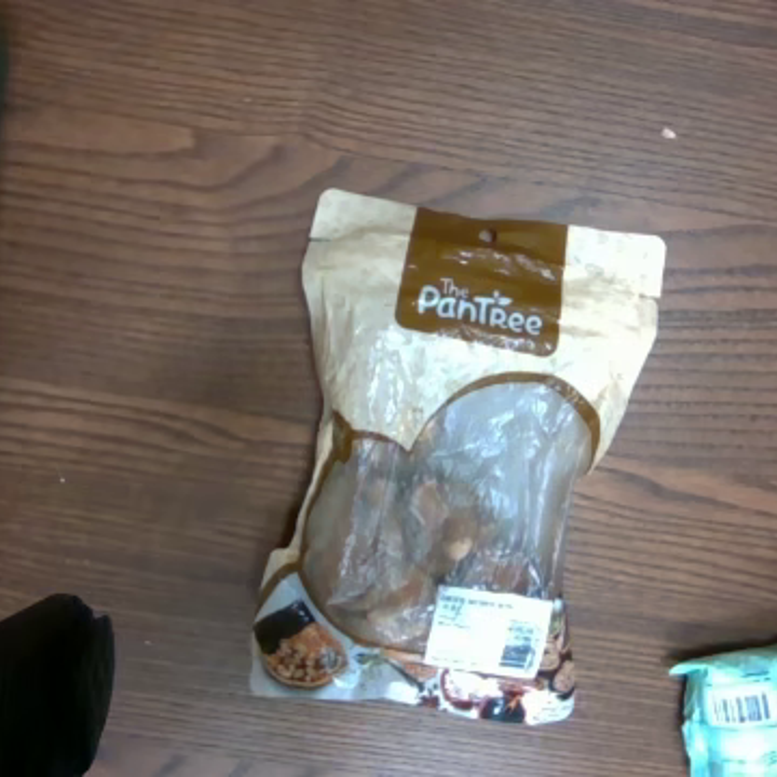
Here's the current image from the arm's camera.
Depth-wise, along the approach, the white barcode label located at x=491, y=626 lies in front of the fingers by 15.0 cm.
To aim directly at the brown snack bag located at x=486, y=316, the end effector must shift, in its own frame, down.
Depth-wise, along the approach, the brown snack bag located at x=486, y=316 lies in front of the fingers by 21.1 cm.
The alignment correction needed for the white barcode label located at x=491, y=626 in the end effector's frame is 2.0 cm to the right and 14.6 cm down.
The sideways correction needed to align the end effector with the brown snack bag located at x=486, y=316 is 1.8 cm to the right.
